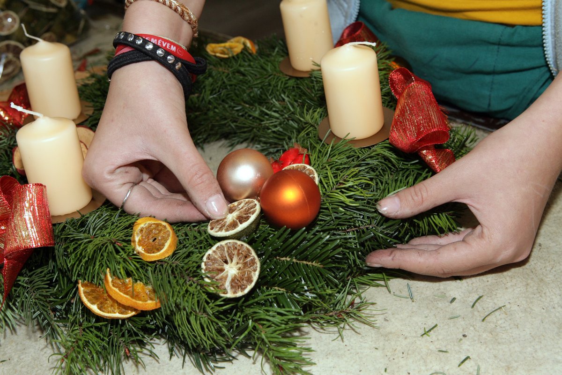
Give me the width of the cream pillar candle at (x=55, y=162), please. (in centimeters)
The cream pillar candle at (x=55, y=162): about 5.3 centimetres.

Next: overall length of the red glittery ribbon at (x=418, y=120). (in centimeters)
That's around 9.7 centimetres.

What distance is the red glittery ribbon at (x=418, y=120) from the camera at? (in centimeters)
I'd estimate 69.0 centimetres.

